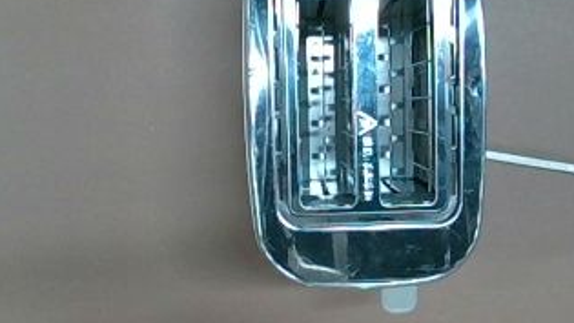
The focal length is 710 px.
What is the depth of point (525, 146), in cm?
64.0
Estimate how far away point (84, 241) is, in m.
0.639
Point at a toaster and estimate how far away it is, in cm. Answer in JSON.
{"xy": [363, 88], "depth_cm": 45.4}
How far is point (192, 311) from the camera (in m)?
0.649
